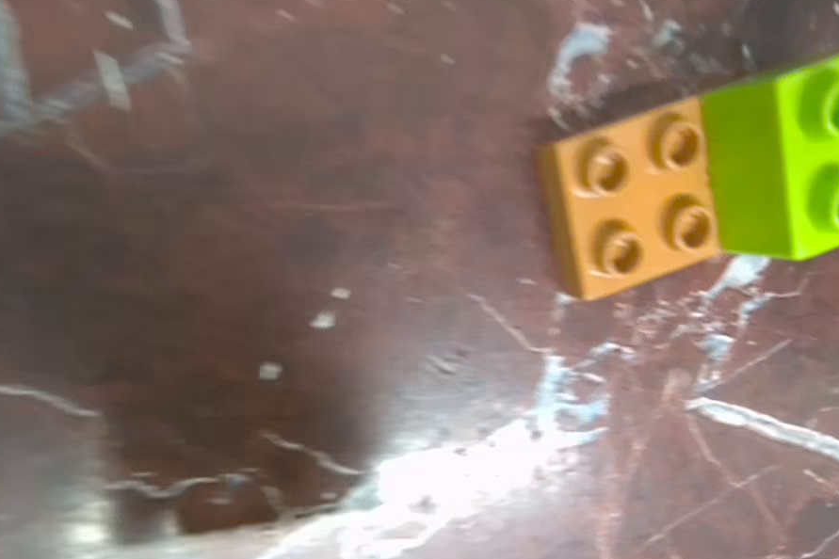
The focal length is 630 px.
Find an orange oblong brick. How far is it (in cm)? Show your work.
Position in the image: (627, 184)
Opposite edges: (552, 228), (708, 176)
Apparent size = sqrt((708 - 552)^2 + (228 - 176)^2) = 164 px
Actual size ≈ 3.4 cm
Depth = focal length * actual size / apparent size = 630 * 3.4 / 164 = 13.1 cm
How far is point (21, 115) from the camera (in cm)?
11.8
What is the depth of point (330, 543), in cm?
14.6
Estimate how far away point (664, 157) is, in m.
0.127
